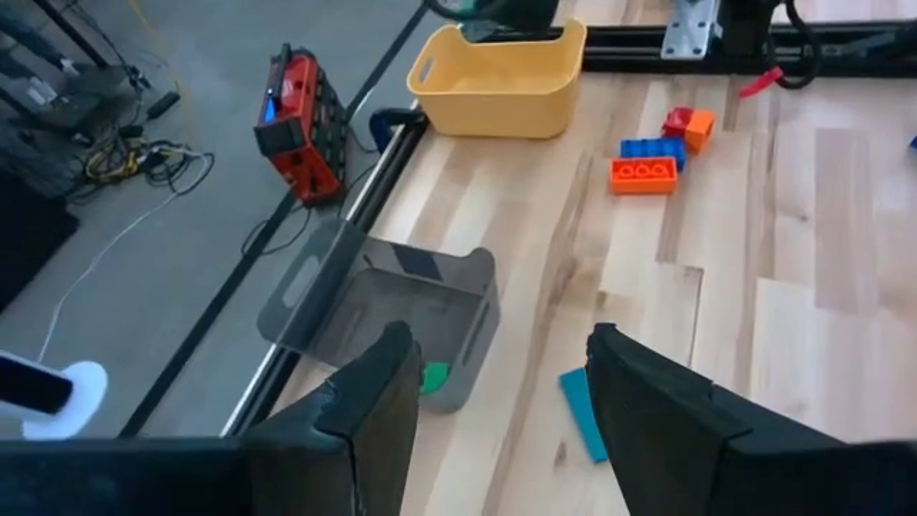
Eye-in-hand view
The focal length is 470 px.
Scanning the photo from its right edge to its left, does the centre come after or before the orange block at [641, 174]?
Answer:
After.
To reach the green block at [434, 367] starting at the long blue block at [575, 384], which would be the wrong way to move in the image, right or left?
Answer:
Right.
Suppose a straight sweep across the picture passes the long blue block at [575, 384] and then the green block at [434, 367]. Does it end on the left or right side?
Answer:
Left.
Could the gripper sweep through the whole left half of the photo and hit the orange block at [641, 174]?
Answer:
No.
Ranking the objects by how close they appear to the image's bottom edge, closest first, does the orange block at [641, 174] rank above the green block at [434, 367]?
Answer:
No.
If paint floods the photo upward from the bottom, does the orange block at [641, 174] stay clear of it longer than the green block at [434, 367]?
Answer:
Yes.
